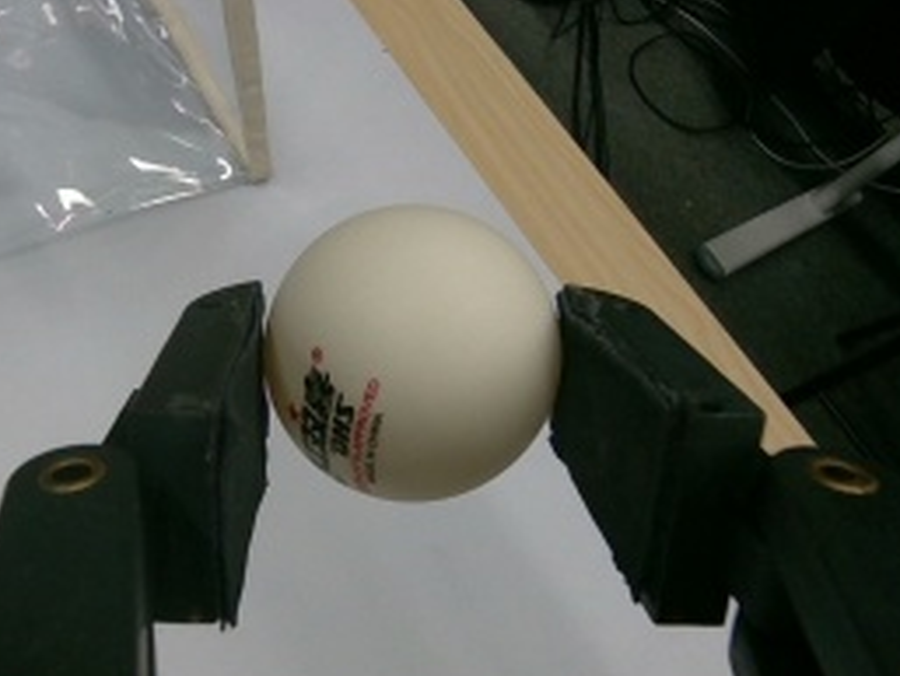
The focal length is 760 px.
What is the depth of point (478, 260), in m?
0.089
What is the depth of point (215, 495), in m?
0.071
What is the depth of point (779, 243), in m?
1.380
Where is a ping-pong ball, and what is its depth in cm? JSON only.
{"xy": [414, 345], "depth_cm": 8.3}
